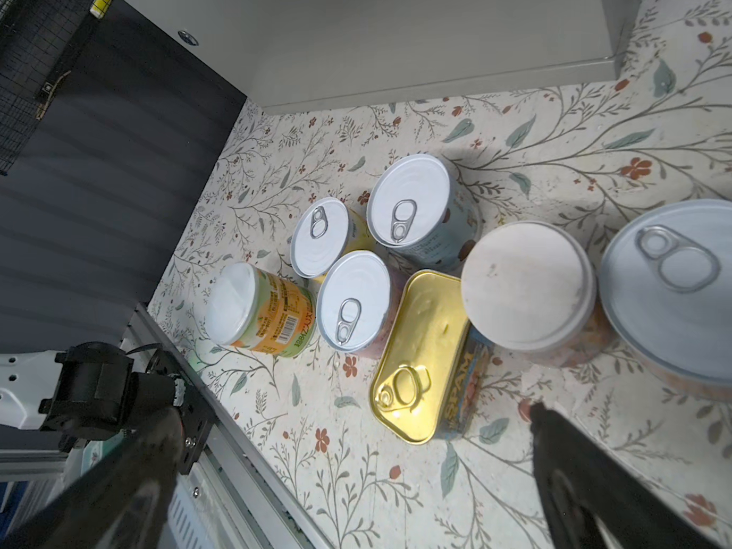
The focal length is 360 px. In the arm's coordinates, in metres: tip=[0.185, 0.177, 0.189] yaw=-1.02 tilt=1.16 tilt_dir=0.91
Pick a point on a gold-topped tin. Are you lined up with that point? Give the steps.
Gold-topped tin: pixel (435, 359)
Spot straight below the gripper: (541, 449)
Offset right in the picture ≈ -0.040 m
Offset up in the picture ≈ 0.047 m
Picture right, in the arm's axes = (cos(yaw), sin(yaw)) = (cos(-1.02), sin(-1.02)) = (0.523, -0.852)
Picture up, in the arm's axes = (-sin(yaw), cos(yaw)) = (0.852, 0.523)
Move = offset right · picture right + offset up · picture up = -0.040 · (0.523, -0.852) + 0.047 · (0.852, 0.523) = (0.019, 0.059) m
New position = tip + move = (0.185, 0.177) + (0.019, 0.059) = (0.204, 0.236) m
Distance to move = √(0.019² + 0.059²) = 0.062 m
Lined up (within 0.02 m)? 0.062 ≥ 0.02, so no
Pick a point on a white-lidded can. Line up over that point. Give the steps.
White-lidded can: pixel (421, 212)
Spot straight below the gripper: (541, 449)
Offset right in the picture ≈ -0.032 m
Offset up in the picture ≈ 0.143 m
Picture right, in the arm's axes = (cos(yaw), sin(yaw)) = (cos(-1.02), sin(-1.02)) = (0.523, -0.852)
Picture up, in the arm's axes = (-sin(yaw), cos(yaw)) = (0.852, 0.523)
Move = offset right · picture right + offset up · picture up = -0.032 · (0.523, -0.852) + 0.143 · (0.852, 0.523) = (0.105, 0.102) m
New position = tip + move = (0.185, 0.177) + (0.105, 0.102) = (0.290, 0.279) m
Distance to move = √(0.105² + 0.102²) = 0.146 m
Lined up before the move (within 0.02 m)? 0.146 ≥ 0.02, so no
